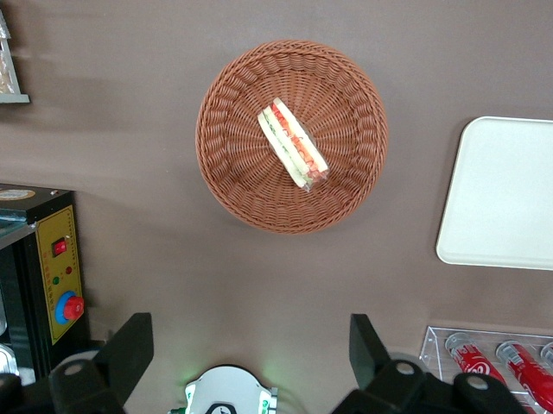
Q: Find a sandwich. Give the pixel, then the depth in centimetres. Don't guess: give "unknown" if it isn't shown.
A: (x=294, y=143), 47.4 cm
Q: Where in the image can you see the basket? Don't guess: give "unknown" if it isn't shown.
A: (x=234, y=113)
Q: Estimate the camera's range to pixel (x=207, y=150).
A: roughly 52.4 cm
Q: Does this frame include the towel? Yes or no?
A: no
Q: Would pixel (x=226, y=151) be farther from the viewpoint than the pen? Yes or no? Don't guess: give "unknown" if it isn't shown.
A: unknown
